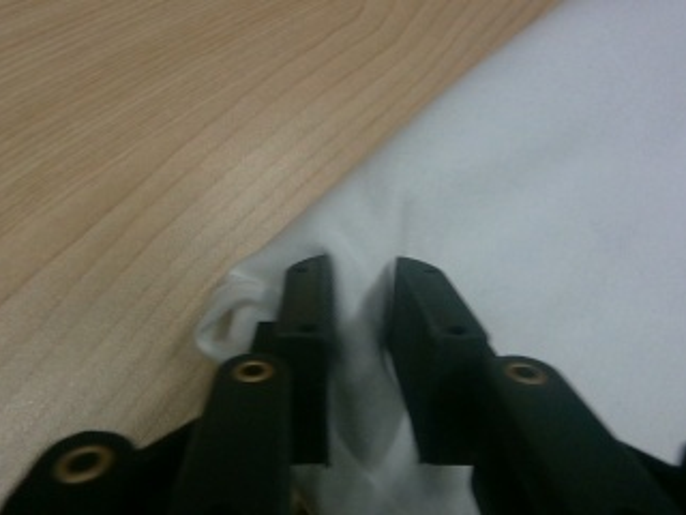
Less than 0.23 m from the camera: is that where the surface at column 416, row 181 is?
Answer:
yes
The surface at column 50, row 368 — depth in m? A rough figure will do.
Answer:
0.10 m
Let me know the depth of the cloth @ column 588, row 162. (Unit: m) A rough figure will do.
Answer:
0.15 m
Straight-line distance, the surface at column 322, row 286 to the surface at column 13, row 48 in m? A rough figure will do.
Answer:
0.14 m
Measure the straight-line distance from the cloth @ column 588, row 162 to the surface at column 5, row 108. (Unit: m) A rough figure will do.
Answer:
0.18 m
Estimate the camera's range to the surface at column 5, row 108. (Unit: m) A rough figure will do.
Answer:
0.13 m
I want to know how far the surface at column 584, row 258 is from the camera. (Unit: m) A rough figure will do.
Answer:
0.13 m
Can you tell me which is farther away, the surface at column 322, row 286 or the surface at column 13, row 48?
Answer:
the surface at column 13, row 48
